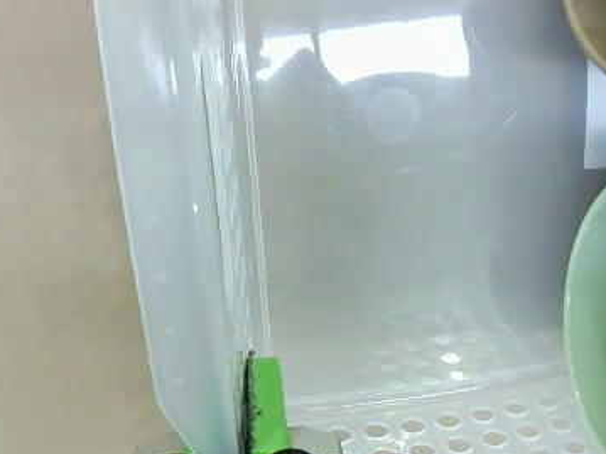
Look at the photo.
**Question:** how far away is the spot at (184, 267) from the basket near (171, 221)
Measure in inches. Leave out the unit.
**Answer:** 0.3

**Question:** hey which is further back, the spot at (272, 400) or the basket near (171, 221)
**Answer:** spot at (272, 400)

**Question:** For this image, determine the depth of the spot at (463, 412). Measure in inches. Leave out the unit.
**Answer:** 8.6

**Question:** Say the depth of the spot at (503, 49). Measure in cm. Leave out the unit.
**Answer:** 18.2

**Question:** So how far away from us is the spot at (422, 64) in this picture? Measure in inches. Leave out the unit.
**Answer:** 7.2

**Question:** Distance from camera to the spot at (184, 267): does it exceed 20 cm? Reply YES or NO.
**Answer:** NO

